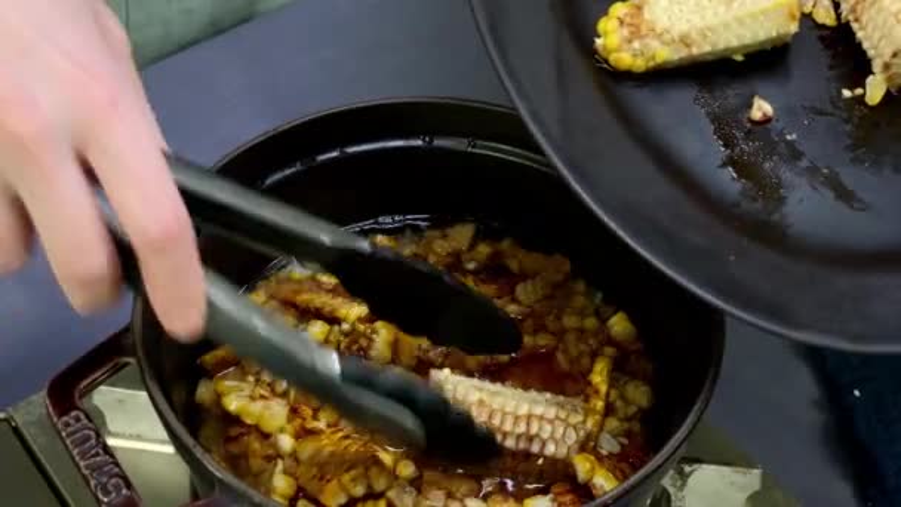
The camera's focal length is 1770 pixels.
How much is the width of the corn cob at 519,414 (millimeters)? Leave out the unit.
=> 25
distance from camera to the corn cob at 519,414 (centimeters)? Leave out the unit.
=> 72.2
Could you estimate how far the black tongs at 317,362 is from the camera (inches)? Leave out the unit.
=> 23.6
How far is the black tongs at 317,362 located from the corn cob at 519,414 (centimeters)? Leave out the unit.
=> 14.6
